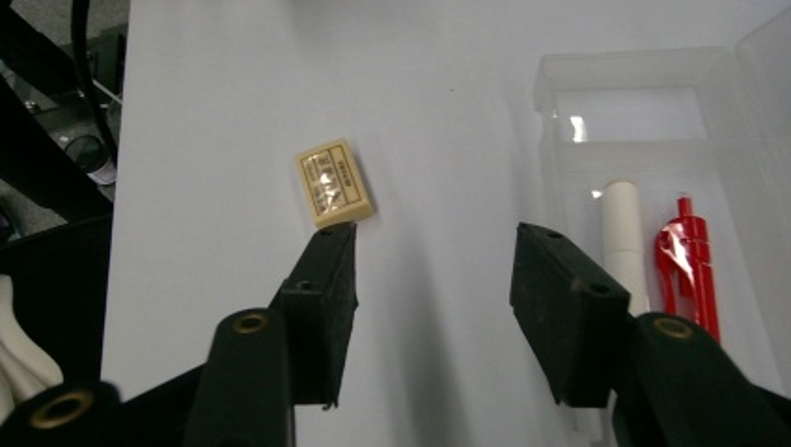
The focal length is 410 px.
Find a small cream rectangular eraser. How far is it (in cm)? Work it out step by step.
Position in the image: (336, 185)
Edges: (304, 195), (361, 176)
Span in the image = sqrt((361 - 304)**2 + (195 - 176)**2) = 60 px
True span ~ 2.4 cm
Distance from the camera = focal length * true span / span in the image = 410 * 2.4 / 60 = 16.4 cm
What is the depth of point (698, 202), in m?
0.154
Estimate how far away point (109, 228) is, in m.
0.402
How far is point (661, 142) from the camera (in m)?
0.147
